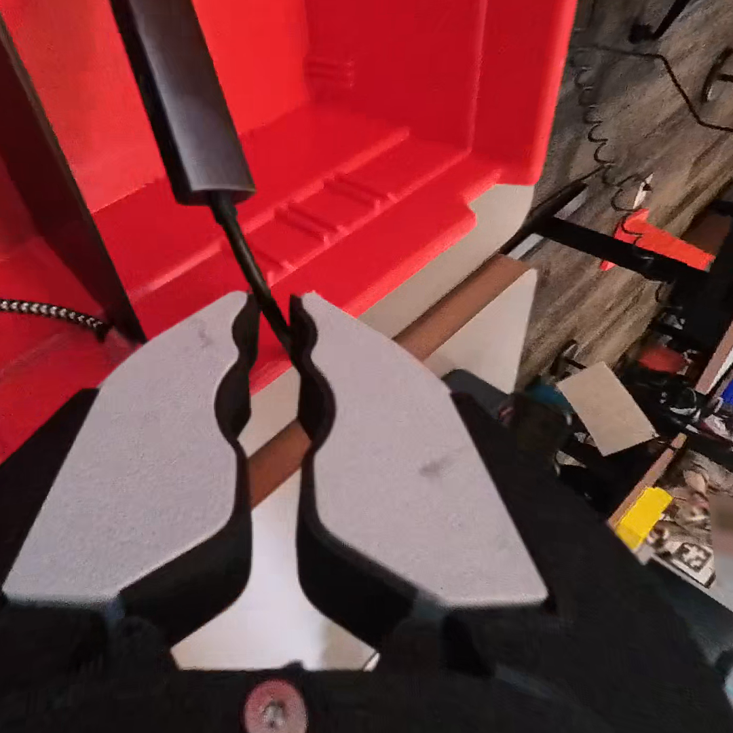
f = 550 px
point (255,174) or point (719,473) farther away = point (719,473)
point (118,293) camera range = 12.6 cm
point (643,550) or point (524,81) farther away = point (643,550)
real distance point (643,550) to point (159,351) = 377.0 cm
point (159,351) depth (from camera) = 9.9 cm
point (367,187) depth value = 18.8 cm
